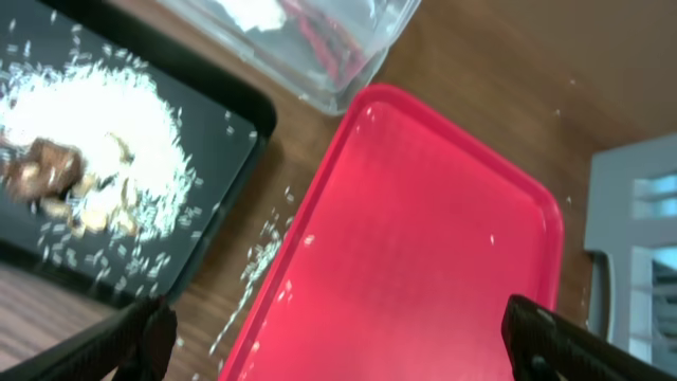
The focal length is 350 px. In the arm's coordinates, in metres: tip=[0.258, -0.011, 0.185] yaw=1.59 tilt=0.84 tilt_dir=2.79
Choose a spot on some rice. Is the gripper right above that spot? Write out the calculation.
Rice: pixel (96, 118)
Where the gripper would land: (243, 304)
Gap right in the picture ≈ -0.125 m
Gap up in the picture ≈ 0.136 m
Picture right, in the arm's axes = (cos(yaw), sin(yaw)) = (cos(1.59), sin(1.59)) = (-0.019, 1.000)
Picture up, in the arm's axes = (-sin(yaw), cos(yaw)) = (-1.000, -0.019)
Move = gap right × picture right + gap up × picture up = -0.125 × (-0.019, 1.000) + 0.136 × (-1.000, -0.019) = (-0.134, -0.128) m
New position = tip + move = (0.258, -0.011) + (-0.134, -0.128) = (0.124, -0.139) m
Distance to move = √((-0.134)² + (-0.128)²) = 0.185 m
Lined up (within 0.02 m)? 0.185 ≥ 0.02, so no
